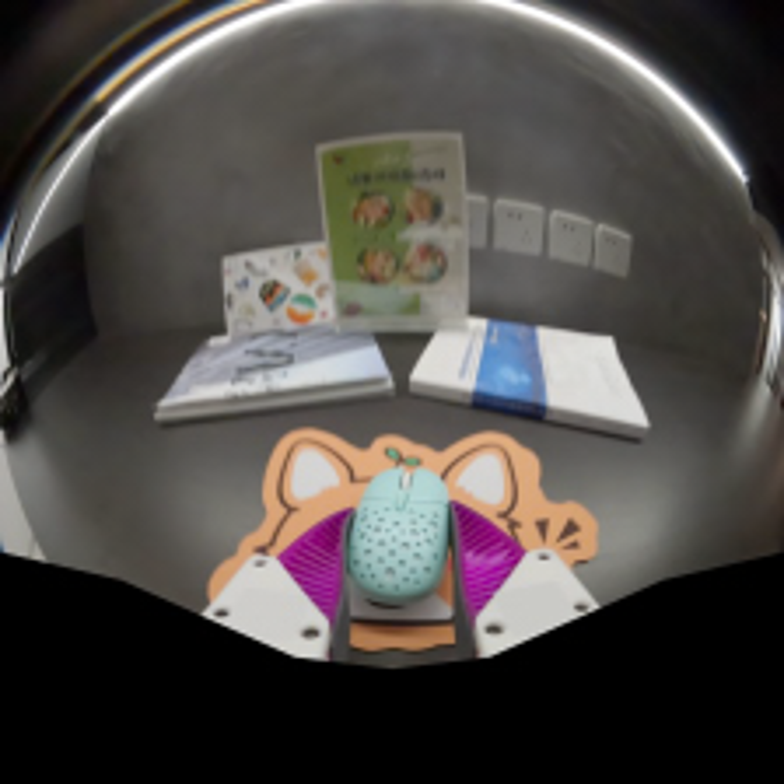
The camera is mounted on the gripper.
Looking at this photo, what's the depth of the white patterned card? 0.493 metres
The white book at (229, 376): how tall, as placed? 0.021 metres
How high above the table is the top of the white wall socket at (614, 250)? 0.224 metres
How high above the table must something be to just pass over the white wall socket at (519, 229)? 0.228 metres
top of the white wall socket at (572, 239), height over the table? 0.223 metres
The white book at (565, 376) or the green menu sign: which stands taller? the green menu sign
